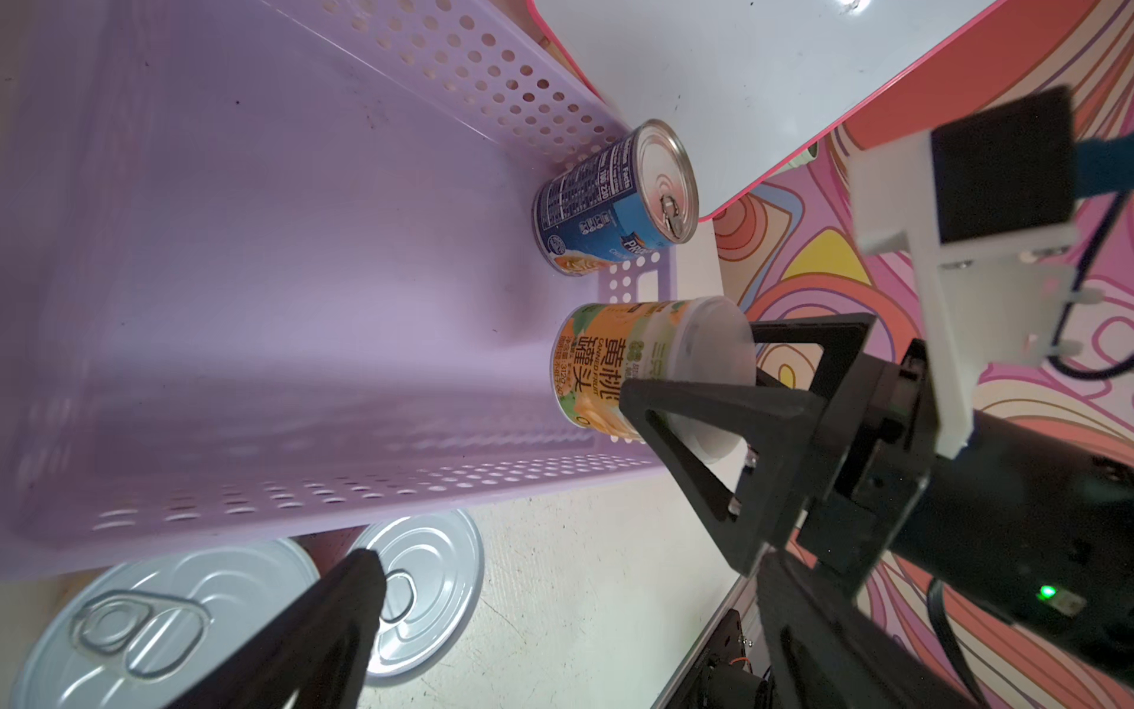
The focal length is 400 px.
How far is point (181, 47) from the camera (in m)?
0.185
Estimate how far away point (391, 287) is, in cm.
24.4
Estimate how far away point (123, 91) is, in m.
0.170
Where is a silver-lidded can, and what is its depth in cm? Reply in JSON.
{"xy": [616, 210], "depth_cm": 28.6}
